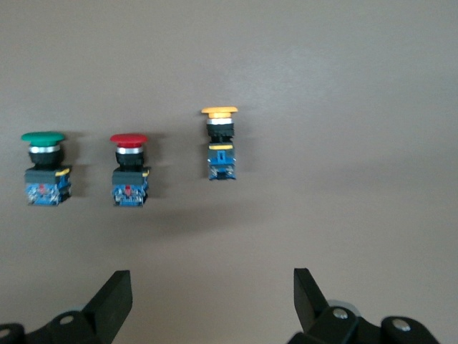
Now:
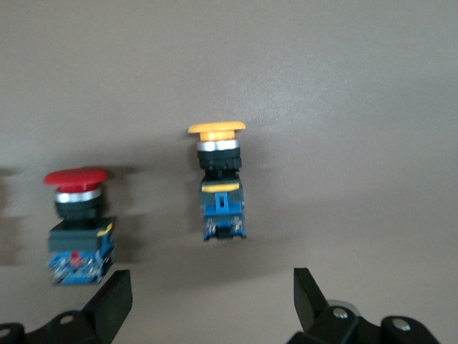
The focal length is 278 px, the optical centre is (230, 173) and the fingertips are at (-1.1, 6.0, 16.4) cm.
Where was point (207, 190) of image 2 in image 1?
[212, 148]
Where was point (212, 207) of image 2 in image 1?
[215, 159]
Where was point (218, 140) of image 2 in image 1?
[220, 117]
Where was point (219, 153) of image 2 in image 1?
[220, 126]
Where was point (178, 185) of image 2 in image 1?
[193, 147]
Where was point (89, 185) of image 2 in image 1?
[137, 143]
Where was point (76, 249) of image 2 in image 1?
[129, 184]
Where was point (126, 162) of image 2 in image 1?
[159, 130]
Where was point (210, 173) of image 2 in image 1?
[214, 138]
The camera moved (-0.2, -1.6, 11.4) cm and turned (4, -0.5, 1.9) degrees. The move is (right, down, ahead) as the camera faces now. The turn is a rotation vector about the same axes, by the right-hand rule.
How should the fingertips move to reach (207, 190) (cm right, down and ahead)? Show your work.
Match in image 1: (212, 148)
Lens distortion: small
With the camera's turn undone = (212, 148) rotated by (-4, 0.5, -1.9) degrees = (214, 168)
Disparity in y = 168 - 190 = -22 px
Pixels from centre = 168 - 173 = -5 px
Depth = (focal length · move down - pixels from centre · move ahead) / disparity = (278 · (-1.6) - (-5) · 11.4) / (-22) = (-444.8 - (-57)) / (-22) = -387.8 / (-22) = 17.6 cm
Right of the camera = (x - centre x) · depth / focal length = (207 - 230) · 17.6 / 278 = -1.5 cm
Down from the camera = (y - centre y) · depth / focal length = (190 - 173) · 17.6 / 278 = 1.1 cm
From the fingertips = (right, down, depth) - fingertips = (-1.5, 1.1, 17.6) - (-1.1, 6.0, 16.4) = (-0.4, -4.9, 1.2) cm
Between the fingers? no
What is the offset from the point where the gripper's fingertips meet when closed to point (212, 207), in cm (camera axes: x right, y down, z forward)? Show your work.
Match in image 1: (215, 159)
Lens distortion: small
With the camera's turn undone = (215, 159) rotated by (-4, 0.5, -1.9) degrees = (217, 179)
Disparity in y = 179 - 207 = -28 px
Pixels from centre = 179 - 173 = 6 px
Depth = (focal length · move down - pixels from centre · move ahead) / disparity = (278 · (-1.6) - 6 · 11.4) / (-28) = (-444.8 - 68.4) / (-28) = -513.2 / (-28) = 18.3 cm
Right of the camera = (x - centre x) · depth / focal length = (212 - 230) · 18.3 / 278 = -1.2 cm
Down from the camera = (y - centre y) · depth / focal length = (207 - 173) · 18.3 / 278 = 2.2 cm
From the fingertips = (right, down, depth) - fingertips = (-1.2, 2.2, 18.3) - (-1.1, 6.0, 16.4) = (-0.1, -3.8, 1.9) cm
Between the fingers? no
